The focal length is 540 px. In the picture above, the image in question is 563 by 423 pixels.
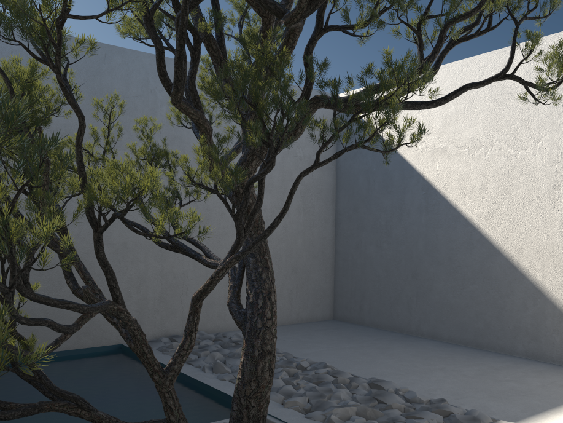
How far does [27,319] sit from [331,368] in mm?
3158

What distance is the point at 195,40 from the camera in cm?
216

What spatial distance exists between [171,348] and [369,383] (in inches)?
76.4

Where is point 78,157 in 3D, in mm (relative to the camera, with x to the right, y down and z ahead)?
(-562, -149, 1518)

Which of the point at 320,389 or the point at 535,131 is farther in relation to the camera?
the point at 535,131

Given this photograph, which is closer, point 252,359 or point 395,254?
point 252,359

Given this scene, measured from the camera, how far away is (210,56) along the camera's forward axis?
2363mm

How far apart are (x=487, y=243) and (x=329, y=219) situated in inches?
82.6

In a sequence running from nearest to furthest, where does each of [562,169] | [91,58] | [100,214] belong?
[100,214]
[562,169]
[91,58]

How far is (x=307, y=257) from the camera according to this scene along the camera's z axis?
21.1 ft

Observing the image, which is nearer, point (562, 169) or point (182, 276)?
point (562, 169)

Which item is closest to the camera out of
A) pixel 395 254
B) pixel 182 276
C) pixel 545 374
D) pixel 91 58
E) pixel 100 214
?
pixel 100 214

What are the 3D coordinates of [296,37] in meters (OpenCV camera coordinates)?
(0.05, -0.62, 2.02)

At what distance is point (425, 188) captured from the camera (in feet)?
18.5

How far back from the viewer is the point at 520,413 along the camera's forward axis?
3210mm

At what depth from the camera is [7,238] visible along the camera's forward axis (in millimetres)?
1027

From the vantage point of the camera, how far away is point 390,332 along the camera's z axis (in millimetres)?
5841

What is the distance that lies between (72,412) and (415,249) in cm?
427

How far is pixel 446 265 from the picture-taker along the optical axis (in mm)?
5395

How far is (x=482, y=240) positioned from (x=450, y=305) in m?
0.73

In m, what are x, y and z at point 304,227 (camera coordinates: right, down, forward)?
(0.27, 0.19, 6.41)

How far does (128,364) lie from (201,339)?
35.2 inches

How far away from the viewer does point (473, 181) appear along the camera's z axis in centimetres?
520
